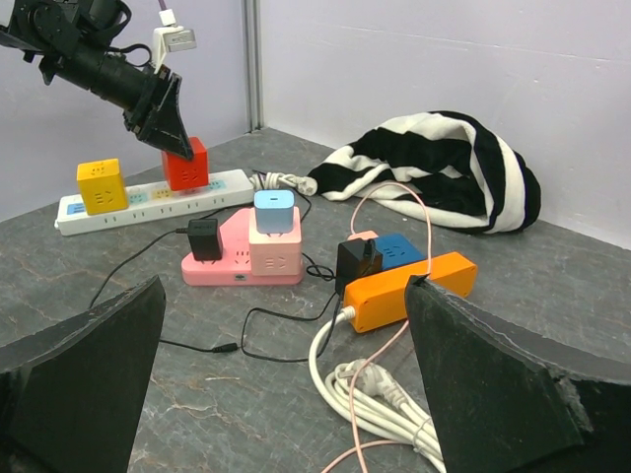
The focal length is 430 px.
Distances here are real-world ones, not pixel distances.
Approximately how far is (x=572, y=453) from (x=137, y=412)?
0.11 m

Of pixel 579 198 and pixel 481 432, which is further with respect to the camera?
pixel 579 198

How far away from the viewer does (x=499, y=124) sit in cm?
71.0

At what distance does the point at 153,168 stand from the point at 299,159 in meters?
0.29

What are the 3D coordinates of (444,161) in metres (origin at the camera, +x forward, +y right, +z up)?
(0.642, 0.189, 0.111)

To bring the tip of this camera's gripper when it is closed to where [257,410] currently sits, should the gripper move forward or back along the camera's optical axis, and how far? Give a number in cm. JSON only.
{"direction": "forward", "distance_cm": 24.1}

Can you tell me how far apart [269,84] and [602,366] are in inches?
39.87

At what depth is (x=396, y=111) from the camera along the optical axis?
0.82 meters

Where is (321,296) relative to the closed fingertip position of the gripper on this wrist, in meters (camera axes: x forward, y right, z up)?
(0.376, 0.018, -0.056)

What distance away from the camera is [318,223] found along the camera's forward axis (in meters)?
0.66

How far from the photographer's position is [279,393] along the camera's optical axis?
15.97 inches

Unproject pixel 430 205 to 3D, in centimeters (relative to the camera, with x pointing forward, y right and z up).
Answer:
(67.5, 17.7, 4.8)

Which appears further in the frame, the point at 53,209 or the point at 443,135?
the point at 53,209

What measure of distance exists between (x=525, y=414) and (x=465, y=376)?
0.02 m

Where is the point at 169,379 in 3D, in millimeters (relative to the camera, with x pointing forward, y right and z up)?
(412, -145, -142)

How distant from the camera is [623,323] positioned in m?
0.51

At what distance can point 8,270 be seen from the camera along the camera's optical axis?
21.35 inches

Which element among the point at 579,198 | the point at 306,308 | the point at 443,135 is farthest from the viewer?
the point at 579,198

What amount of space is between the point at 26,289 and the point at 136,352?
506 mm

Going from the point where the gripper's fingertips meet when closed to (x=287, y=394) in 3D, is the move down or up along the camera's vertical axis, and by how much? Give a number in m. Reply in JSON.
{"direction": "down", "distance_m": 0.134}

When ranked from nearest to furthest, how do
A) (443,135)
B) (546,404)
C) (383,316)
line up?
(546,404) < (383,316) < (443,135)

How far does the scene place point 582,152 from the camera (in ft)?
2.13

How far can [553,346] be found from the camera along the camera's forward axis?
9.0 centimetres

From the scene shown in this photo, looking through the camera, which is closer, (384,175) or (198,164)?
(198,164)

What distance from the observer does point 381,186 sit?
2.346ft

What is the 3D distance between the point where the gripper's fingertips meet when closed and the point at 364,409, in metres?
0.26

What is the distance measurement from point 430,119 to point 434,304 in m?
0.58
